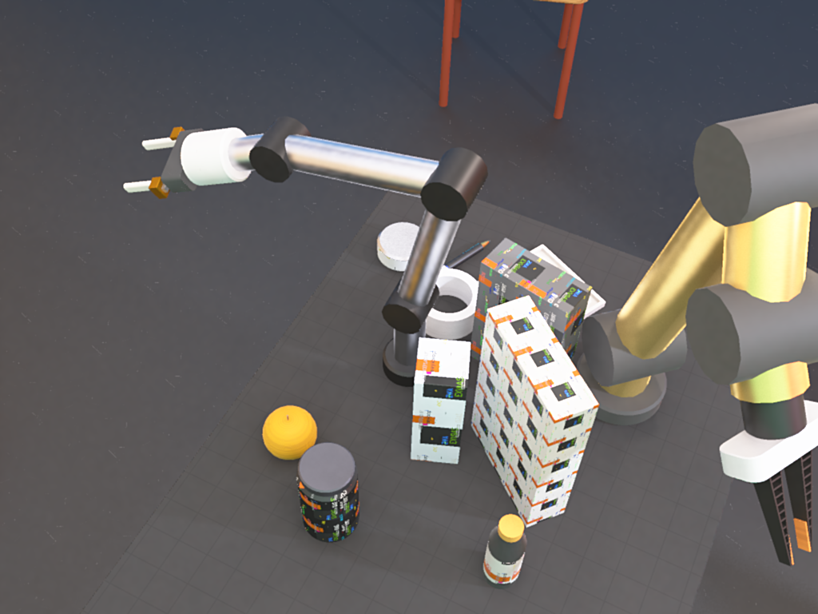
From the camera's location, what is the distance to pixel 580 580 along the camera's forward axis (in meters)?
1.25

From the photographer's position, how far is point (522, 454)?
47.86 inches

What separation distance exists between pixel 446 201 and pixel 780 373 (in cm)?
40.7

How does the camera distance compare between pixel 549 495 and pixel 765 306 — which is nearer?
pixel 765 306

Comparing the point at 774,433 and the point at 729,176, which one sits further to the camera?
the point at 774,433

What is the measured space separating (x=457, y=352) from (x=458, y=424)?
103mm

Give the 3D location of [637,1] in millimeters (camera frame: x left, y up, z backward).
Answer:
(-849, 1138, -3552)

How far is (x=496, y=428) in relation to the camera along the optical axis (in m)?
1.28

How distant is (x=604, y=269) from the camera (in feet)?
5.20

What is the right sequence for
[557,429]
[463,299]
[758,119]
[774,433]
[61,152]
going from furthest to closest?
1. [61,152]
2. [463,299]
3. [557,429]
4. [774,433]
5. [758,119]

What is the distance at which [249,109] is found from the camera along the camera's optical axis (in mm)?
3120

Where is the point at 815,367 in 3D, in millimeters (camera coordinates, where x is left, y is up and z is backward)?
(-1076, -160, -2526)

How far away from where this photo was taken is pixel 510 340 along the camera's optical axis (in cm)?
114.7

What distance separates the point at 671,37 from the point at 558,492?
2592mm

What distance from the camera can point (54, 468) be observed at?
2.29 meters

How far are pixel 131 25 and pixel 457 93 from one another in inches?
47.26

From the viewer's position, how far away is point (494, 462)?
133.6 centimetres
